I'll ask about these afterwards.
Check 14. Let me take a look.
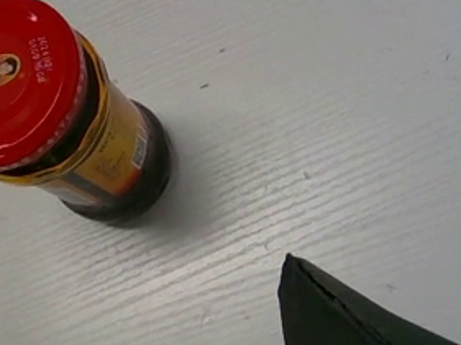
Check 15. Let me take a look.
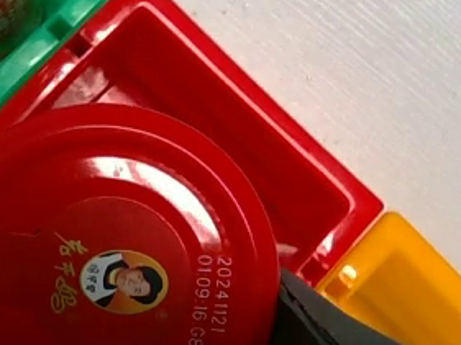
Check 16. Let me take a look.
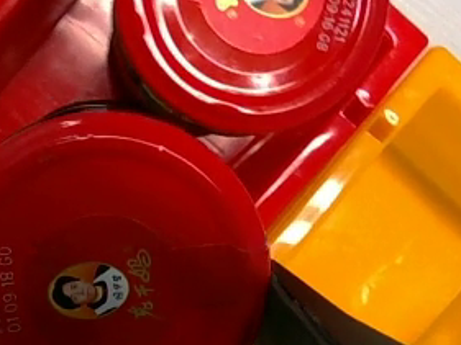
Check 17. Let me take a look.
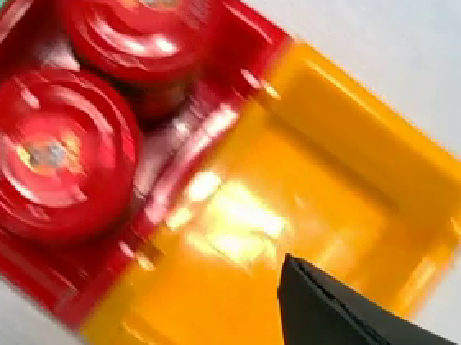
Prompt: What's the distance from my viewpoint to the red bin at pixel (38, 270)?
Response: roughly 31 centimeters

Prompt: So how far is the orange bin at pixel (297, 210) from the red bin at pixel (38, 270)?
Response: roughly 15 centimeters

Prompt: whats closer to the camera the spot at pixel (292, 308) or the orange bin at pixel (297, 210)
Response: the spot at pixel (292, 308)

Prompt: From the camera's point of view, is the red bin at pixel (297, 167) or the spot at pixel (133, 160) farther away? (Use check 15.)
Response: the red bin at pixel (297, 167)

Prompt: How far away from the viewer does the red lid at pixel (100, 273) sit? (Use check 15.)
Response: roughly 11 centimeters

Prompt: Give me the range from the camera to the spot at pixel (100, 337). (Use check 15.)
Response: roughly 11 centimeters

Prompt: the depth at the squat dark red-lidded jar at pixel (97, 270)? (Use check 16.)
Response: roughly 12 centimeters

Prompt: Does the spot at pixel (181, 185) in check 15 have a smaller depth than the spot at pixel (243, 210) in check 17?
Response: yes

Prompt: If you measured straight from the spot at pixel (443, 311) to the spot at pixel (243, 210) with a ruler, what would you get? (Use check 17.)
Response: roughly 13 centimeters

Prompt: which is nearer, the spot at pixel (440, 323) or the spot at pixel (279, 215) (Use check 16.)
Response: the spot at pixel (279, 215)

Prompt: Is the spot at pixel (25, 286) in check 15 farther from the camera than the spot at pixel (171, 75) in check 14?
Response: no

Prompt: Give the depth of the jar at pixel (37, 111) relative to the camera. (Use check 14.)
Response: roughly 21 centimeters

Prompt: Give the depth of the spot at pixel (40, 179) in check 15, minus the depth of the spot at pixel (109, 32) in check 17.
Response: -13 centimeters

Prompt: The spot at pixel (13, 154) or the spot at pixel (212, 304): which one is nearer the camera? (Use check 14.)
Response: the spot at pixel (13, 154)

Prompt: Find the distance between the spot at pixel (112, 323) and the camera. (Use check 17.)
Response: roughly 31 centimeters

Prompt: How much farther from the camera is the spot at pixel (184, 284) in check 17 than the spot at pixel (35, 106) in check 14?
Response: 15 centimeters

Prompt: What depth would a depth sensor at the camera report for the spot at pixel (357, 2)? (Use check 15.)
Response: roughly 32 centimeters

